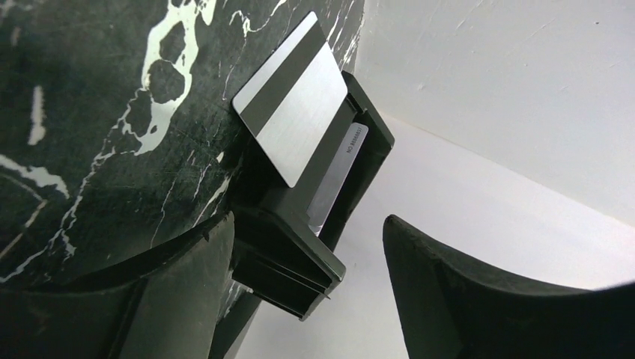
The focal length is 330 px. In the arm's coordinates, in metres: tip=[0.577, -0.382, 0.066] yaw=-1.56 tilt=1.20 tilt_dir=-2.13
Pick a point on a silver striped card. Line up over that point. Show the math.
Silver striped card: pixel (296, 113)
Spot straight below the gripper: (269, 204)
Error right in the picture ≈ 0.047 m
Error up in the picture ≈ -0.007 m (measured in the arm's xy plane; from this camera angle, the point appears above the landing spot)
Picture right, in the arm's axes = (cos(yaw), sin(yaw)) = (cos(-1.56), sin(-1.56)) = (0.011, -1.000)
Picture up, in the arm's axes = (-sin(yaw), cos(yaw)) = (1.000, 0.011)
Move = error right · picture right + error up · picture up = 0.047 · (0.011, -1.000) + (-0.007) · (1.000, 0.011) = (-0.006, -0.047) m
New position = tip + move = (0.577, -0.382) + (-0.006, -0.047) = (0.571, -0.429) m
Length of the move = √((-0.006)² + (-0.047)²) = 0.047 m
Lined up before the move (within 0.02 m)? 0.047 ≥ 0.02, so no
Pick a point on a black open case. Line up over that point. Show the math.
Black open case: pixel (288, 258)
Spot straight below the gripper: (269, 204)
Error right in the picture ≈ -0.022 m (measured in the arm's xy plane; from this camera angle, the point appears right of the landing spot)
Error up in the picture ≈ -0.043 m
Picture right, in the arm's axes = (cos(yaw), sin(yaw)) = (cos(-1.56), sin(-1.56)) = (0.011, -1.000)
Picture up, in the arm's axes = (-sin(yaw), cos(yaw)) = (1.000, 0.011)
Move = error right · picture right + error up · picture up = -0.022 · (0.011, -1.000) + (-0.043) · (1.000, 0.011) = (-0.043, 0.022) m
New position = tip + move = (0.577, -0.382) + (-0.043, 0.022) = (0.534, -0.360) m
Length of the move = √((-0.043)² + 0.022²) = 0.048 m
Lined up before the move (within 0.02 m)? 0.048 ≥ 0.02, so no
